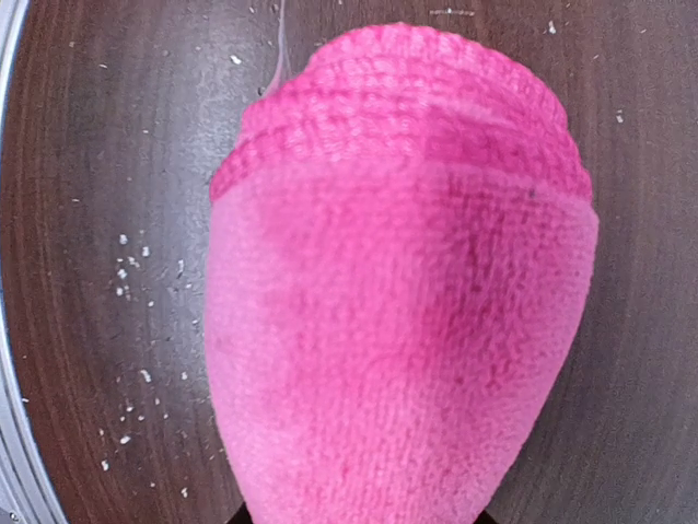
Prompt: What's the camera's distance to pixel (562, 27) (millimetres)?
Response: Estimated at 117 mm.

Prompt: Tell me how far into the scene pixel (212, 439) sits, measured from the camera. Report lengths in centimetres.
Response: Depth: 14.8 cm.

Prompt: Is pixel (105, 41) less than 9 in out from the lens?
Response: yes

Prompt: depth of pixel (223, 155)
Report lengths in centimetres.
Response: Approximately 13.3 cm.

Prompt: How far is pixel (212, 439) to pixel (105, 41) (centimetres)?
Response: I'd say 19.6 cm.

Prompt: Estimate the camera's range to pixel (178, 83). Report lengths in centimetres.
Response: Pixel (178, 83) sits about 13.1 cm away.

